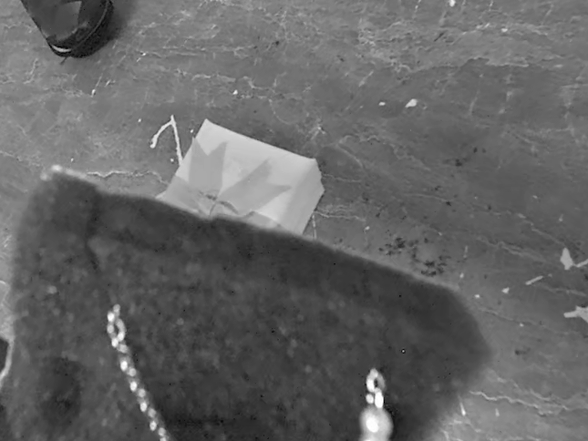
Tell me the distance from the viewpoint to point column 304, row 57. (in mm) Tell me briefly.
Roughly 391 mm from the viewpoint.
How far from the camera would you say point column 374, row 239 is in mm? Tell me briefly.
335 mm or so.
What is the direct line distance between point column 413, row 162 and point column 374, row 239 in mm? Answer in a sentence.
The distance is about 46 mm.
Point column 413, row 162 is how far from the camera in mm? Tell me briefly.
347 mm, roughly.
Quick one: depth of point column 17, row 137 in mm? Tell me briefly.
433 mm, roughly.
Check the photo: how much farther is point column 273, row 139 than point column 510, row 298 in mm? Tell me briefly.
67 mm behind.
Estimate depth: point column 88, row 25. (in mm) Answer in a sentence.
That's 421 mm.
